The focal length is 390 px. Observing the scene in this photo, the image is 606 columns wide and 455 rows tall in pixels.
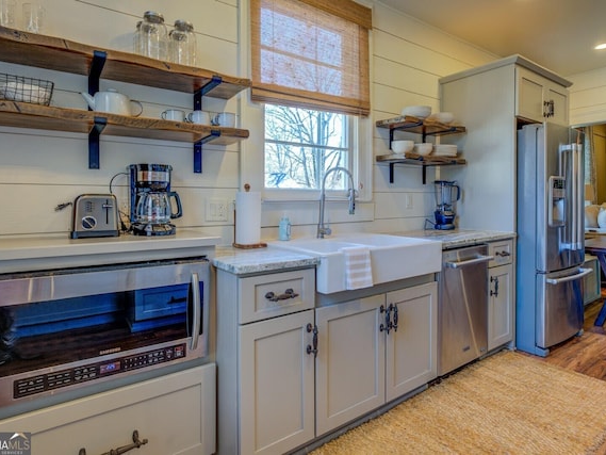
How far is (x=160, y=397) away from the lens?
1500 millimetres

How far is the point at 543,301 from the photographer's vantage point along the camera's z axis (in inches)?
114

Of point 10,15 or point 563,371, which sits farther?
point 563,371

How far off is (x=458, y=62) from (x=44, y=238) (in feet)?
11.5

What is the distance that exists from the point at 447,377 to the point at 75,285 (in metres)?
2.24

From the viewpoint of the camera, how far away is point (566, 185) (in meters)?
2.97

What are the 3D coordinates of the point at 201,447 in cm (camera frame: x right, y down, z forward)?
(-42, 91, 161)

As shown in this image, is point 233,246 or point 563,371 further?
point 563,371

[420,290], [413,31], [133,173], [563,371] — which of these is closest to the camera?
[133,173]

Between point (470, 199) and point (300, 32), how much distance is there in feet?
6.23

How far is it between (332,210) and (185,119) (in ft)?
3.76

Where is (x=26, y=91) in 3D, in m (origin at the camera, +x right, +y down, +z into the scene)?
(-1.00, -0.49, 1.40)

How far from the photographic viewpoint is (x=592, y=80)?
14.7ft

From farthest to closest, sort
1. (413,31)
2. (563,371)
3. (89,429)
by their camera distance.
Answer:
(413,31) → (563,371) → (89,429)

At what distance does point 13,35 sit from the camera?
1.33 metres

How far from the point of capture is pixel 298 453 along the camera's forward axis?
5.77 ft

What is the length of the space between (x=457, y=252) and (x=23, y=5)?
8.24 ft

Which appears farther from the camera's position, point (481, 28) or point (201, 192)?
point (481, 28)

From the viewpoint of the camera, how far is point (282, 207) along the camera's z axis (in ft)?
7.84

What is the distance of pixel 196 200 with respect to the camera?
2.05 metres

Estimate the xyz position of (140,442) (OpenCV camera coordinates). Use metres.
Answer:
(-0.61, 0.80, 1.44)

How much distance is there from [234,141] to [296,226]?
686 millimetres

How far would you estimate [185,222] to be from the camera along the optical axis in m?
2.02
